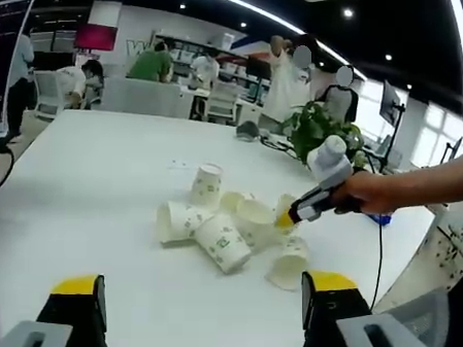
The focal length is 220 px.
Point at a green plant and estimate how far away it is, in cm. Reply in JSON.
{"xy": [312, 124], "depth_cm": 77.4}
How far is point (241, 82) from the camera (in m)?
4.942
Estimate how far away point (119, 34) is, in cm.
372.0
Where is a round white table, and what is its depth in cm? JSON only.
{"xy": [104, 196], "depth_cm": 44.5}
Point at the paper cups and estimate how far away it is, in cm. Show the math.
Location: (228, 227)
Endpoints: (208, 255), (237, 231)
Span in the image = √((237 - 208)² + (255 - 231)²) = 38 px
True span ≈ 6.3 cm
Depth = focal length × true span / span in the image = 220 × 6.3 / 38 = 36.5 cm
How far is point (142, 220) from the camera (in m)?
0.410
